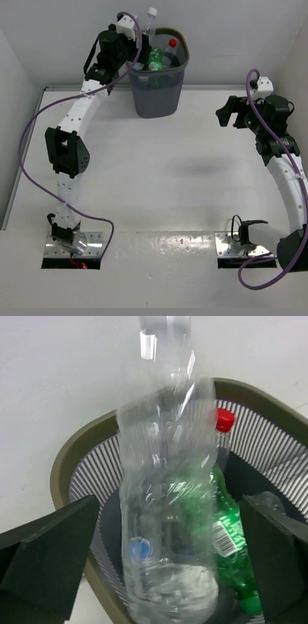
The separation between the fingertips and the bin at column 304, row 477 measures 20.3 cm.
